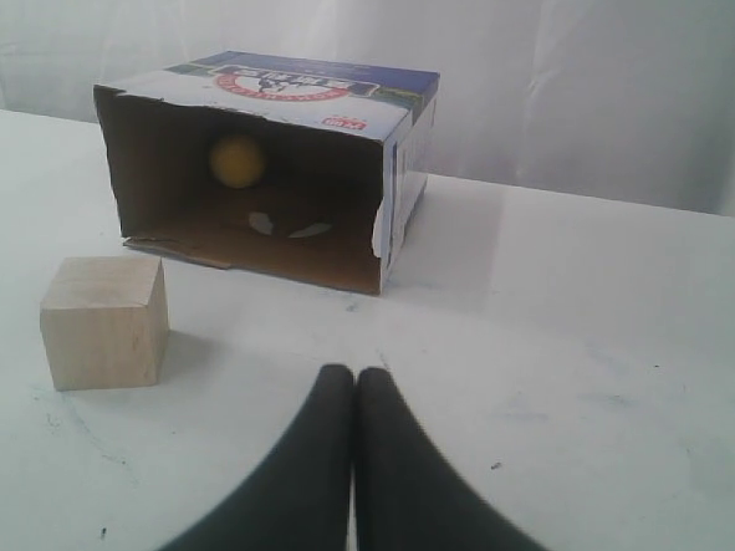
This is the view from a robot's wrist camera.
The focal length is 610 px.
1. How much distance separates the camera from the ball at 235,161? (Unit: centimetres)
Approx. 59.7 cm
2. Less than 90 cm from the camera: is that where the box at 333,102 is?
Yes
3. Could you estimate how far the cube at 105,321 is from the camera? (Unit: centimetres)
Approx. 35.0 cm
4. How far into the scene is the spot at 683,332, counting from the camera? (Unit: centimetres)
Approx. 45.4 cm
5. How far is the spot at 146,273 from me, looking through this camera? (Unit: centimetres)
Approx. 37.3 cm
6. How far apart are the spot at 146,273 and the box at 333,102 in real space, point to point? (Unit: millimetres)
Approx. 191 mm
